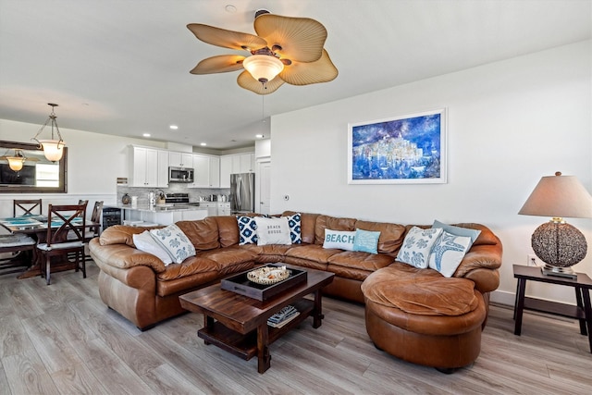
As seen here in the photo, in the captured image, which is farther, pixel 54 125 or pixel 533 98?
pixel 54 125

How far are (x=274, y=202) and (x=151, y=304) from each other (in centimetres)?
288

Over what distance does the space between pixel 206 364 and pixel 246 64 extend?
2.15 meters

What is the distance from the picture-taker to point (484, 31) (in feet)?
7.77

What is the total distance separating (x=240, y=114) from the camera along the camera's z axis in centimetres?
484

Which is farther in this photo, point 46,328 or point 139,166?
point 139,166

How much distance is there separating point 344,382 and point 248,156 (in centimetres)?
640

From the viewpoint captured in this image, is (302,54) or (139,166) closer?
(302,54)

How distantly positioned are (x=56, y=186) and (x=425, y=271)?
708 centimetres

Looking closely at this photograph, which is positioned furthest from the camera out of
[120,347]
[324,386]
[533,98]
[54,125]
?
[54,125]

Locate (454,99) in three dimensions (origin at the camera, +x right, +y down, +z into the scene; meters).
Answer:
(1.86, -1.15, 3.20)

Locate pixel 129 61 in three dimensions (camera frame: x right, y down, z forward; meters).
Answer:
(-1.75, -1.42, 2.86)

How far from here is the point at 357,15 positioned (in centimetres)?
213

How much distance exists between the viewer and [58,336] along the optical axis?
2311mm

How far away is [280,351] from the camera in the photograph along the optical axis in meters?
2.12

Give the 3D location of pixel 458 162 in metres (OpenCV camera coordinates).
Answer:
(1.90, -0.41, 3.20)

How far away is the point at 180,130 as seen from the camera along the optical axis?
6.11 m

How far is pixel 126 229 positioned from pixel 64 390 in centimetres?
157

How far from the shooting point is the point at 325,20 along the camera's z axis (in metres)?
2.20

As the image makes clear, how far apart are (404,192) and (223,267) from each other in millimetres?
2433

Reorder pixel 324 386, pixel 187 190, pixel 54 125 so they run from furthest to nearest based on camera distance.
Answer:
pixel 187 190 → pixel 54 125 → pixel 324 386

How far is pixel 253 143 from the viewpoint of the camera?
25.5 ft

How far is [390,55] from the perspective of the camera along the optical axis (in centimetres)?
276
